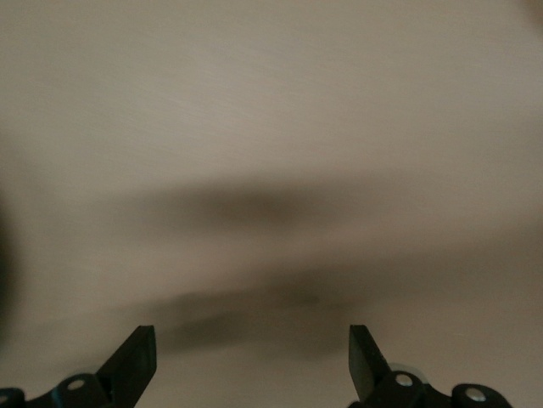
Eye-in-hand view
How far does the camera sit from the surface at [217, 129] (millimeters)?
184 mm
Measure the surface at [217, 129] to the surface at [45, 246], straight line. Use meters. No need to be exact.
0.12 m
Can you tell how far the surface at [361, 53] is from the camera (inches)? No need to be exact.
7 in
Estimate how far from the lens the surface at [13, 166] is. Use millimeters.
177 mm
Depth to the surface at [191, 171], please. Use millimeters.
187 mm
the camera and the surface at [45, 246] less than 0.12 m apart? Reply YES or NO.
NO
